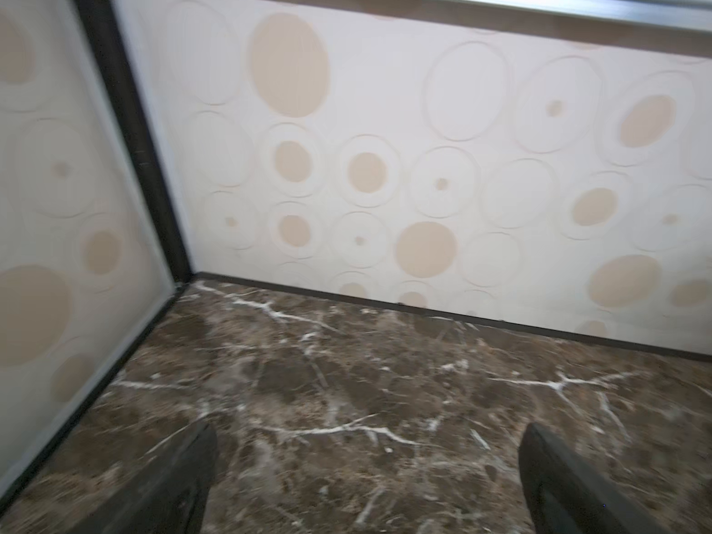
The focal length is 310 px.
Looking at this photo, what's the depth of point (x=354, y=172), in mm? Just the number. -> 455
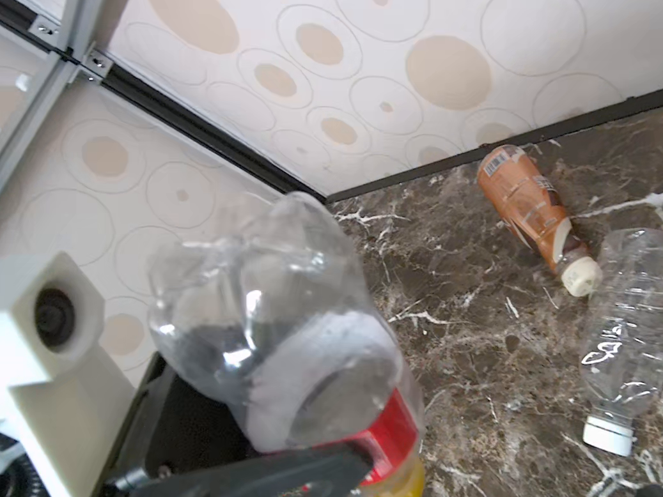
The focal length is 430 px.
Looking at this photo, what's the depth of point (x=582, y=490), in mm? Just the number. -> 288
